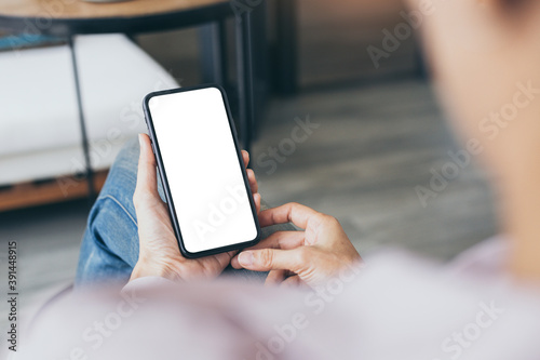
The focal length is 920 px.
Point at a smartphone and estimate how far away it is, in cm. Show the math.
Position in the image: (201, 170)
Opposite edges: (179, 90), (225, 250)
Span in the image = sqrt((225 - 179)^2 + (250 - 90)^2) = 166 px
Actual span ≈ 15.0 cm
Depth = focal length * actual span / span in the image = 920 * 15.0 / 166 = 83.1 cm
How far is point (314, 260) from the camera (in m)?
0.771
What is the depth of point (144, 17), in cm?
122.3
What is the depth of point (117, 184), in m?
0.945
